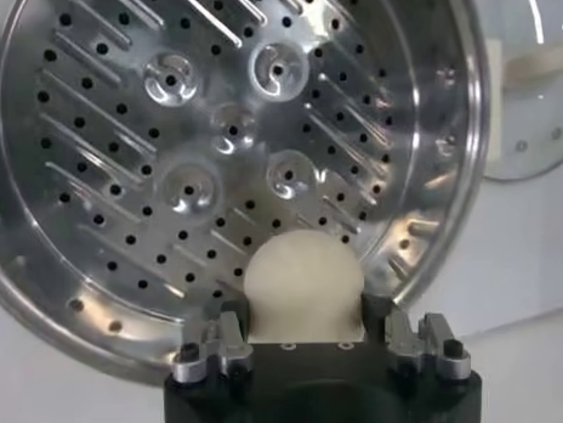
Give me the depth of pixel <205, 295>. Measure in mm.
The scene depth at pixel <205, 295> is 292 mm.

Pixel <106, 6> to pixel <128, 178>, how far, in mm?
The real-world distance between pixel <106, 6> and pixel <128, 178> is approximately 105 mm.

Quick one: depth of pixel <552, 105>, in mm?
From the lens, pixel <552, 105> is about 485 mm away.

